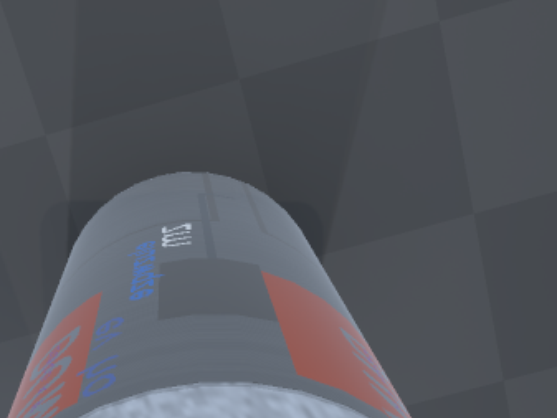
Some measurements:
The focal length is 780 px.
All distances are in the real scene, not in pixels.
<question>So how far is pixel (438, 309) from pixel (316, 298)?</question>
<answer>Around 3.9 inches, point to point.</answer>
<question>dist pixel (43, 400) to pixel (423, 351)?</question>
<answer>Somewhere around 5.6 inches.</answer>
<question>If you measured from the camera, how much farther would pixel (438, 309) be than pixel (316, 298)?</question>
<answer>Around 3.5 inches, I think.</answer>
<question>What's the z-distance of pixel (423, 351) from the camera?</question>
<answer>Looks like 8.7 inches.</answer>
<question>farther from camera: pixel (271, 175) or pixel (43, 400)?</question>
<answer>Pixel (271, 175) is more distant.</answer>
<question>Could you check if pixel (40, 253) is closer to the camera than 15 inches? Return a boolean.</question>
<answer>True</answer>
